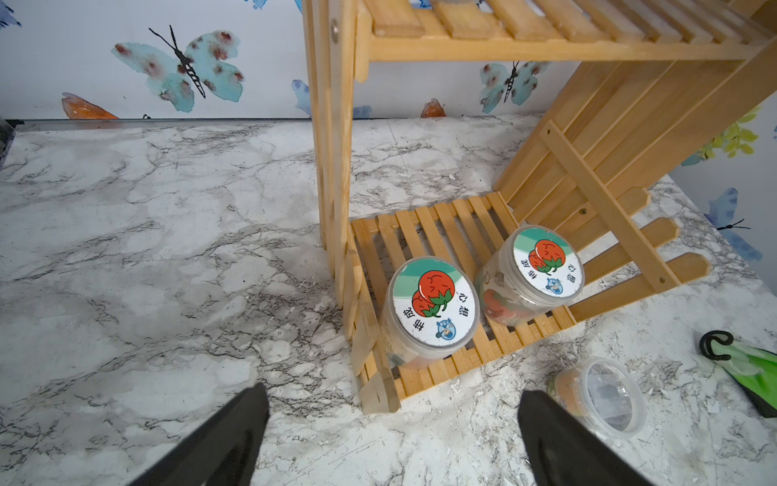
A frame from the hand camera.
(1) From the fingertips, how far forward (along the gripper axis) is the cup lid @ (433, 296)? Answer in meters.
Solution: 0.132 meters ahead.
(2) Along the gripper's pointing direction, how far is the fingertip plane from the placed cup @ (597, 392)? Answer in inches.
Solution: 4.8 inches along the approach axis.
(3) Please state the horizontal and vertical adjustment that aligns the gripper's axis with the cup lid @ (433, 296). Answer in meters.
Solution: The in-plane displacement from the gripper axis to the cup lid @ (433, 296) amounts to 0.036 meters to the right and 0.055 meters down.
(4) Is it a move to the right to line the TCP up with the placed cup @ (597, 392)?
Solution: yes
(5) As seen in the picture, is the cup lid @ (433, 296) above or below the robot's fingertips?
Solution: The cup lid @ (433, 296) appears above the robot's fingertips in the picture.
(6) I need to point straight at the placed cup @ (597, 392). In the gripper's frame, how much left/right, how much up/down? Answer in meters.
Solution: Go 0.210 meters to the right and 0.160 meters down.
